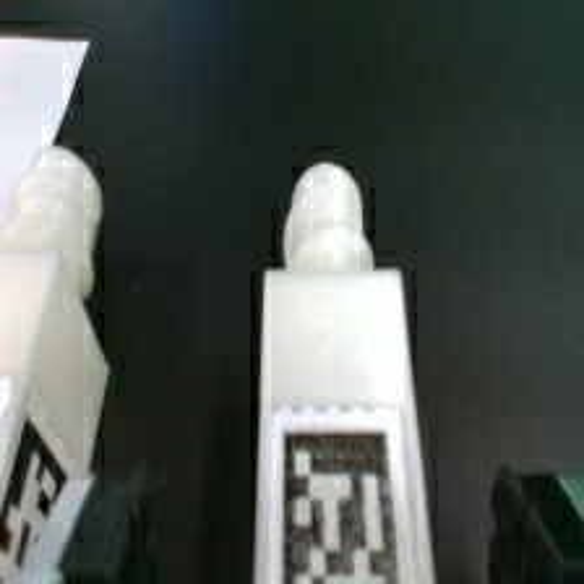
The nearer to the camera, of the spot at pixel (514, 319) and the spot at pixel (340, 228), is the spot at pixel (340, 228).
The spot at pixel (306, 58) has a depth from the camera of 173 millimetres.
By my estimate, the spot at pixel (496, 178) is 147 millimetres from the camera.
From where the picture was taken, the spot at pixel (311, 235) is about 102 millimetres away.
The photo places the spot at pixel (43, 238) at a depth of 106 millimetres.
